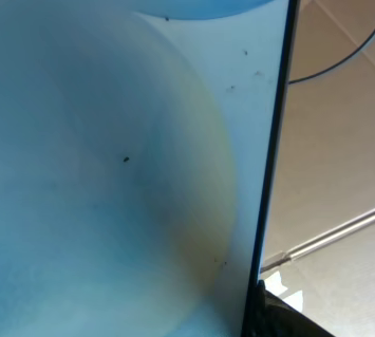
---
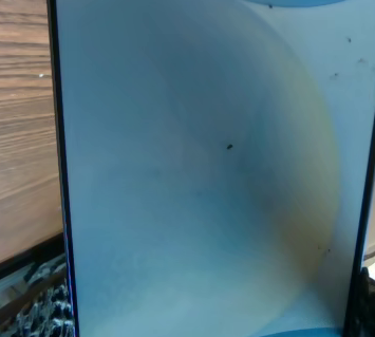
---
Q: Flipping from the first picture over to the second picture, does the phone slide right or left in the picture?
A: right
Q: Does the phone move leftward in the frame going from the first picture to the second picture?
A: no
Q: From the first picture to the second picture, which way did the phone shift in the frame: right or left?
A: right
